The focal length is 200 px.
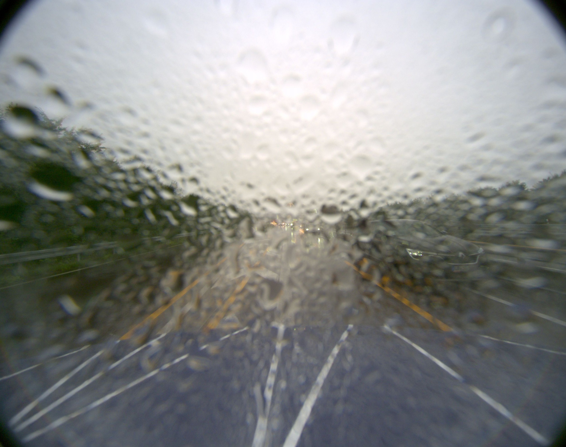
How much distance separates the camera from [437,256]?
4.96 metres

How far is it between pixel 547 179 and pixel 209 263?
49175 millimetres

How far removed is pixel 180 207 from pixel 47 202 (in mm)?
19878

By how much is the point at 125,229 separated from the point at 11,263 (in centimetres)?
1060

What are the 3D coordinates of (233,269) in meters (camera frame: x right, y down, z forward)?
(-1.88, 1.62, 7.33)

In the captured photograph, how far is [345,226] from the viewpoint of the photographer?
43.9 meters

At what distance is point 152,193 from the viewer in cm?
2025

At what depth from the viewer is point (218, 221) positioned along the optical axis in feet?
175

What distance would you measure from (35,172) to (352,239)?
1504cm

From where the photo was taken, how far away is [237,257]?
10102 millimetres

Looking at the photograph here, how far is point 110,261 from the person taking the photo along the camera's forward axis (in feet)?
32.2

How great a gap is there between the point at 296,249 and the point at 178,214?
2059 cm

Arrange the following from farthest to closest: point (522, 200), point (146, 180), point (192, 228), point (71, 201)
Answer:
point (522, 200)
point (192, 228)
point (146, 180)
point (71, 201)

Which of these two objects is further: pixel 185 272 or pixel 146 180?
pixel 146 180

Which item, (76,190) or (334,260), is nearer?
(334,260)

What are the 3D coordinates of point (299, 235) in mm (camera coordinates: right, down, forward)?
(1835, 1193, 23791)

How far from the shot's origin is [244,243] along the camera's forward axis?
16.7 metres

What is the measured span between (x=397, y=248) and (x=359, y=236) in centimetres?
211

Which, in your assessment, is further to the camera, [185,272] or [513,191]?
[513,191]

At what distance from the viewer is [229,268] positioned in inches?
298

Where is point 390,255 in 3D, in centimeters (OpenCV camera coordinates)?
(279, 78, 522)

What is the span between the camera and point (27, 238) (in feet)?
30.3

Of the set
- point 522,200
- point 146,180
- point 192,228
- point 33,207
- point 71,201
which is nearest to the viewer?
point 33,207
